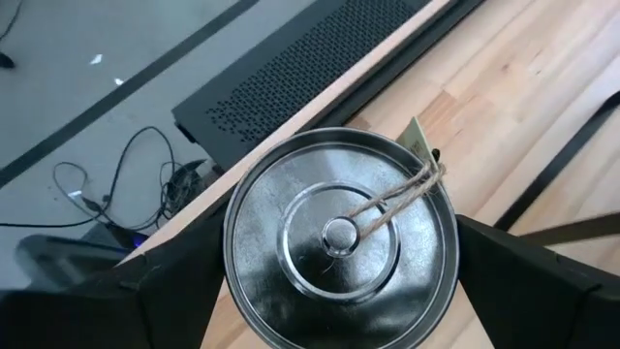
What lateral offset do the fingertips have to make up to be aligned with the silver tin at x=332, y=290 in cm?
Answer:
left 0.4 cm
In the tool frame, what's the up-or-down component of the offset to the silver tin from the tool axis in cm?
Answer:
down 0.9 cm
